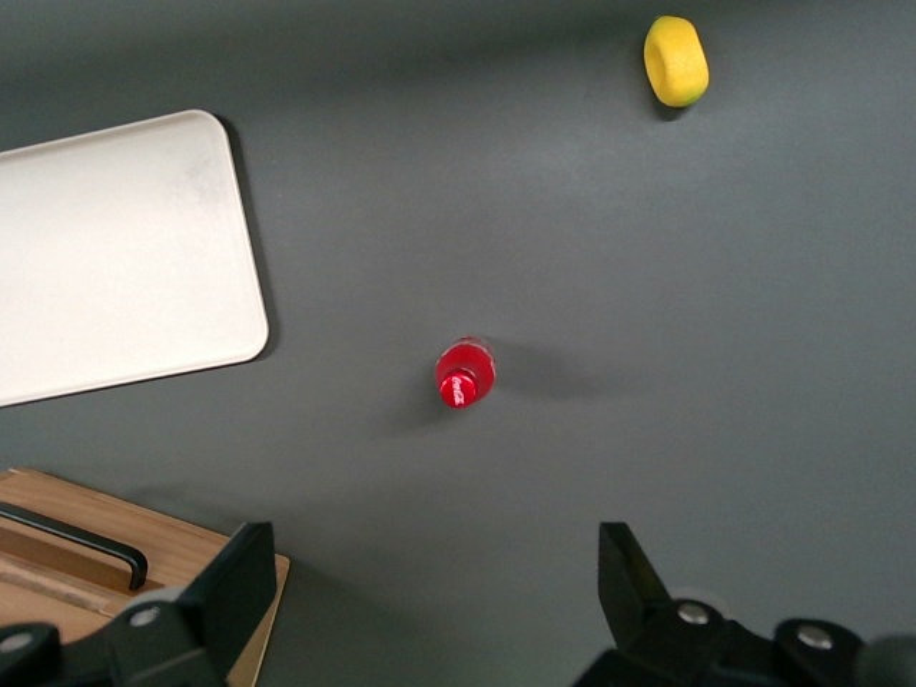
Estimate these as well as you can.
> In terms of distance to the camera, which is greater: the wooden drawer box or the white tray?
The white tray.
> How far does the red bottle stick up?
About 18.6 centimeters.
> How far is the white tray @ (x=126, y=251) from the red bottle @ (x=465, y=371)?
About 43.4 centimeters.
